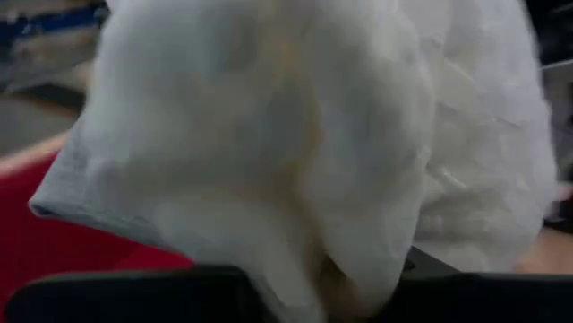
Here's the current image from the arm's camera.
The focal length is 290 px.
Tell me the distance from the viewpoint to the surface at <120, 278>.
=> approximately 3.5 cm
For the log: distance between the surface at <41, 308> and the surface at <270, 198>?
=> approximately 4.9 cm
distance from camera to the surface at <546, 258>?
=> approximately 50.2 cm
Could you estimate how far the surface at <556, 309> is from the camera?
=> approximately 3.7 cm
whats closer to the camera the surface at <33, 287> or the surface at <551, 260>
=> the surface at <33, 287>
